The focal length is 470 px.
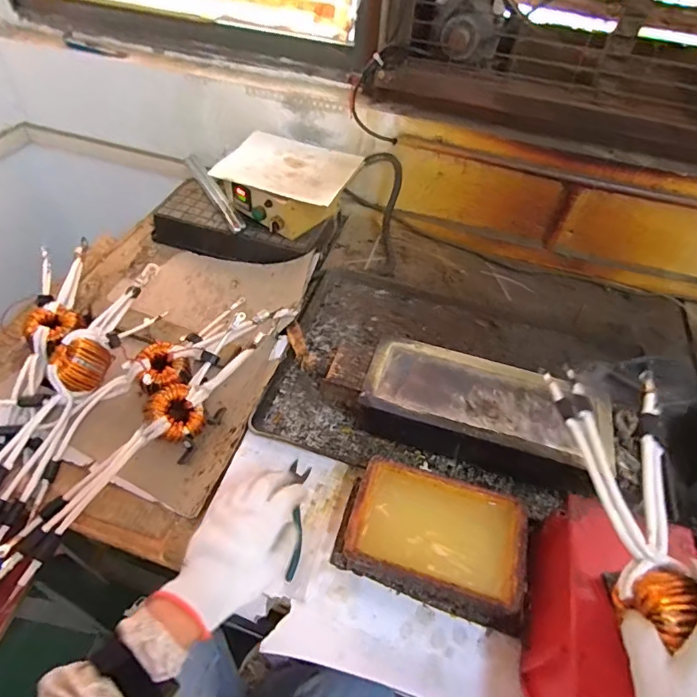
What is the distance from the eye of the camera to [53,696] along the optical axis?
0.33m

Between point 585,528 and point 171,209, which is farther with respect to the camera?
point 171,209

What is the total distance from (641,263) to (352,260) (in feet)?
2.06

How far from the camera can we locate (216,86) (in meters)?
1.02

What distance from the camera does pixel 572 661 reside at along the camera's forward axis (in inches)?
17.01

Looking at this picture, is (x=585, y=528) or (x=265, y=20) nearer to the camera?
(x=585, y=528)

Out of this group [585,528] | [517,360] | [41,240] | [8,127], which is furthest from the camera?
[41,240]

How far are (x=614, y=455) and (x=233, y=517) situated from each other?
488mm

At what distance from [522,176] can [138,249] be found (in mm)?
818

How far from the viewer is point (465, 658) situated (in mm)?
523

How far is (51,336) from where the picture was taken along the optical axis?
76.0 centimetres

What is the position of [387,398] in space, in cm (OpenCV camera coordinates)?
(5.4, 7.0, 65.4)

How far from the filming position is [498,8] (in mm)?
886

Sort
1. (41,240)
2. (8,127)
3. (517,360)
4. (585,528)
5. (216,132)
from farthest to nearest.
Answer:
(41,240) → (8,127) → (216,132) → (517,360) → (585,528)

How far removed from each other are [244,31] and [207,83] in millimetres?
135

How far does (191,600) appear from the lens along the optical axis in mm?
397

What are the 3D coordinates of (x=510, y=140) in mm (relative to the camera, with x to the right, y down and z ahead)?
(319, -410, 927)

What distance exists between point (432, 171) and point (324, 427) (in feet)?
1.96

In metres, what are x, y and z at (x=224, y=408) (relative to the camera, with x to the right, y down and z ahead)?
(-0.193, 0.094, 0.733)

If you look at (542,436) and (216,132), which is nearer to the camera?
(542,436)

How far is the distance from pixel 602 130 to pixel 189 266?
2.738 feet

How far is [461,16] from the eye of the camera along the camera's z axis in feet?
2.73

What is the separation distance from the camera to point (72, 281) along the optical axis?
866mm
